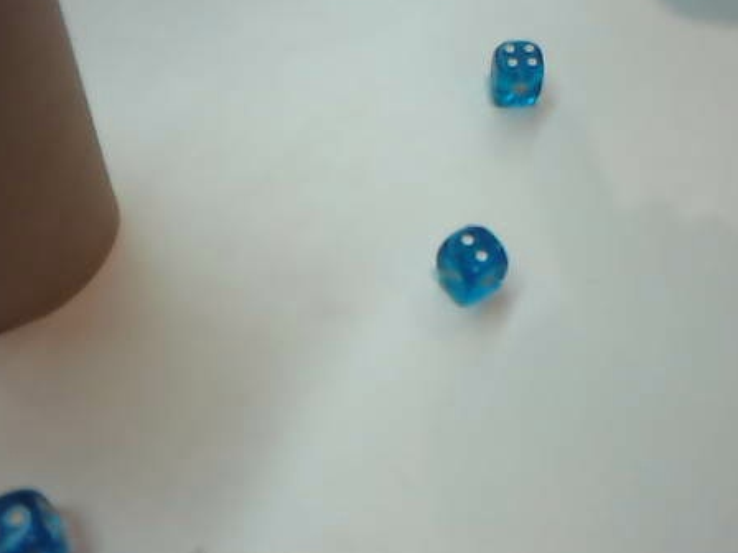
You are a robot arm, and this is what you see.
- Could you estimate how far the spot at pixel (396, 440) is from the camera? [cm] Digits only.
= 14
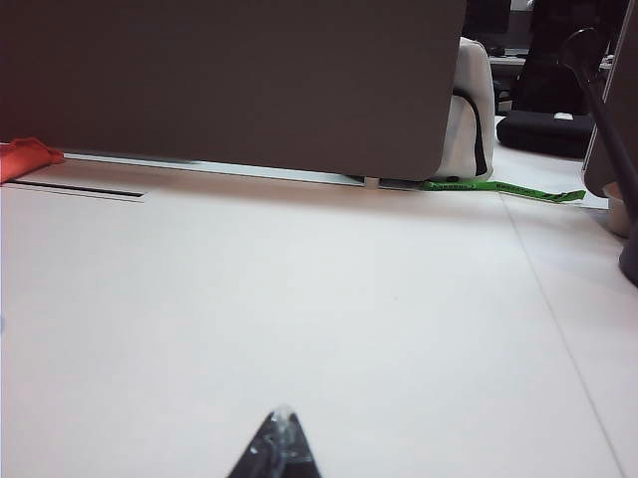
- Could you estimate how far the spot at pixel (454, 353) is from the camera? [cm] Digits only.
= 37
